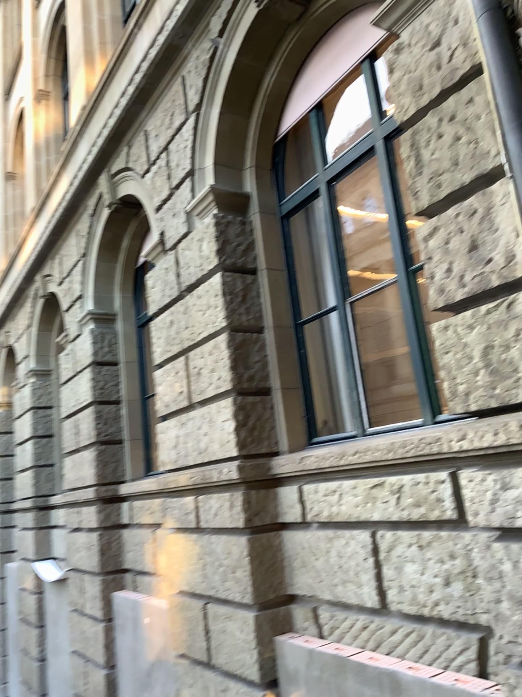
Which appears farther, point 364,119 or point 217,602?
point 217,602

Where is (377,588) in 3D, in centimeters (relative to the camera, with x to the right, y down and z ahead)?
(71, 147, 345)

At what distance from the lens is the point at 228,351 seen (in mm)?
4465

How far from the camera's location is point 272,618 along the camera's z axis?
4.04 m

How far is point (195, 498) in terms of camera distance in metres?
4.68

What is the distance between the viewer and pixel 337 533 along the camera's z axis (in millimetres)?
3771

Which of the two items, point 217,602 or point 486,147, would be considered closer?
point 486,147

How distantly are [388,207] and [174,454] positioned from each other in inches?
106

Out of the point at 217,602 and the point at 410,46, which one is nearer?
the point at 410,46

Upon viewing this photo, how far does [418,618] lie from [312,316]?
2.32 m

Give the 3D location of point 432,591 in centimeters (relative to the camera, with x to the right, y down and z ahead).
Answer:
(91, 132, 305)

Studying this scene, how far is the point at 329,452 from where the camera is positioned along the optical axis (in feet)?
12.4

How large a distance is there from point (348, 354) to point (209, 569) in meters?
2.01

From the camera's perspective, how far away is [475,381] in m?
2.52

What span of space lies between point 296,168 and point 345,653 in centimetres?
369

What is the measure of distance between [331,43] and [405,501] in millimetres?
3628

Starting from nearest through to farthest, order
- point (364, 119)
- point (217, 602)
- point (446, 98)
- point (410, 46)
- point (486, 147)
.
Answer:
point (486, 147)
point (446, 98)
point (410, 46)
point (364, 119)
point (217, 602)

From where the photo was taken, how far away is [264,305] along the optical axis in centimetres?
473

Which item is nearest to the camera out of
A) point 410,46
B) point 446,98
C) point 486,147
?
point 486,147

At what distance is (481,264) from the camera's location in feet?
8.29

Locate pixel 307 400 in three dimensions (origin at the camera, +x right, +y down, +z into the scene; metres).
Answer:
(0.38, 0.47, 4.63)

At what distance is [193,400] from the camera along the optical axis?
4766mm

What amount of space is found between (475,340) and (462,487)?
0.75 metres
